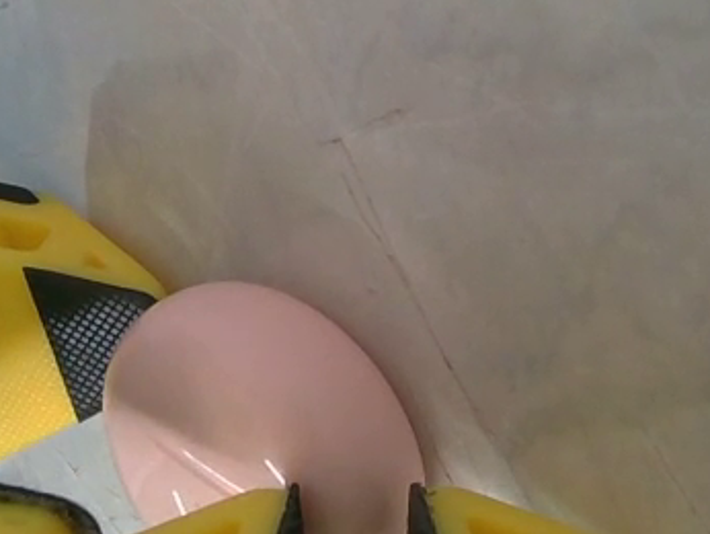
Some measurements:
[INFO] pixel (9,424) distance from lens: 0.134 meters
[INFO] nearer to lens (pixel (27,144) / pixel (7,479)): pixel (27,144)
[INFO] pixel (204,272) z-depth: 0.124 meters
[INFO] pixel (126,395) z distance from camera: 0.106 meters
